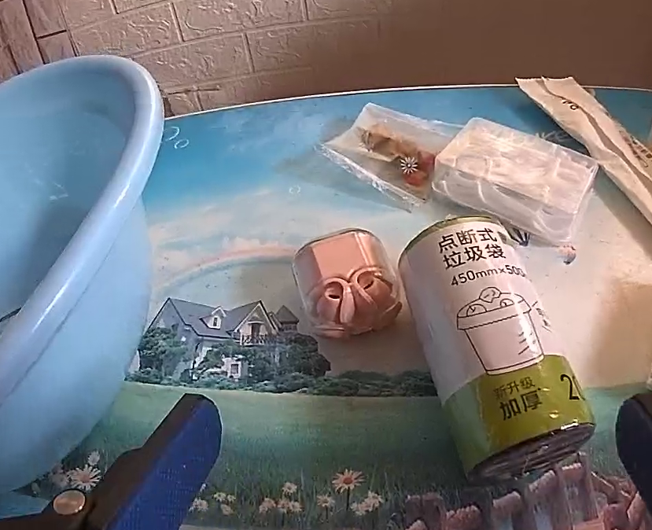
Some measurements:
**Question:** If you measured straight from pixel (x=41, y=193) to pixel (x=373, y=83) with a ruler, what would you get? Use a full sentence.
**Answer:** From pixel (x=41, y=193) to pixel (x=373, y=83) it is 566 mm.

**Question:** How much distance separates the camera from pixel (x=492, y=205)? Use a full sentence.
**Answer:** Pixel (x=492, y=205) has a depth from the camera of 233 mm.

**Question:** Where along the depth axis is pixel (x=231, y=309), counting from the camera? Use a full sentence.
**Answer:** Relative to the camera, pixel (x=231, y=309) sits at a depth of 229 mm.

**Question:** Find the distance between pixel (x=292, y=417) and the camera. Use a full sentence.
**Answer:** In camera coordinates, pixel (x=292, y=417) has a depth of 188 mm.

